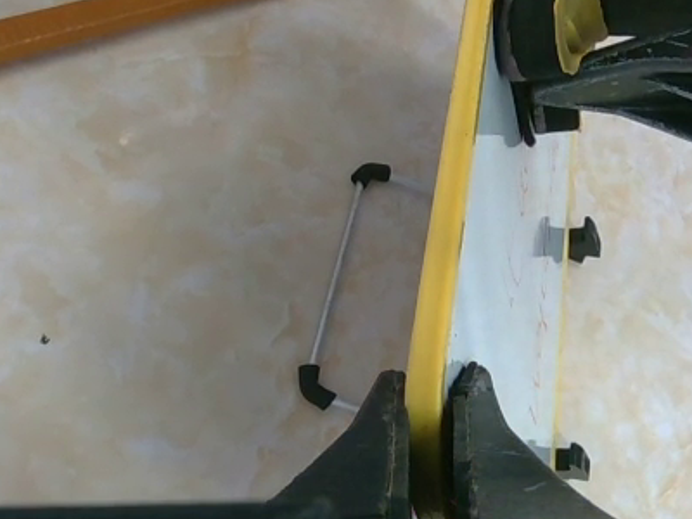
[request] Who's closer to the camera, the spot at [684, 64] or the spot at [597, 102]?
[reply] The spot at [684, 64].
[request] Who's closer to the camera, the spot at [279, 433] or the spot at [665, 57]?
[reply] The spot at [665, 57].
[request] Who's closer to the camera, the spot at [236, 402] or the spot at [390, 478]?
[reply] The spot at [390, 478].
